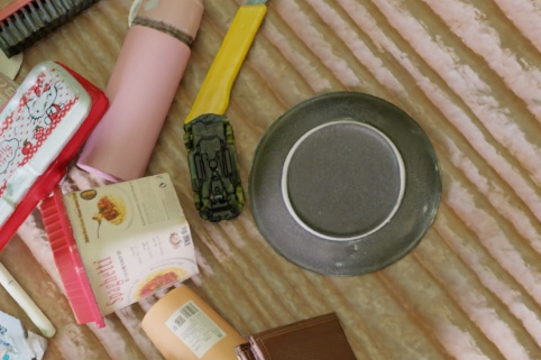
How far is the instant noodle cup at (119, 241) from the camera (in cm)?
95.7
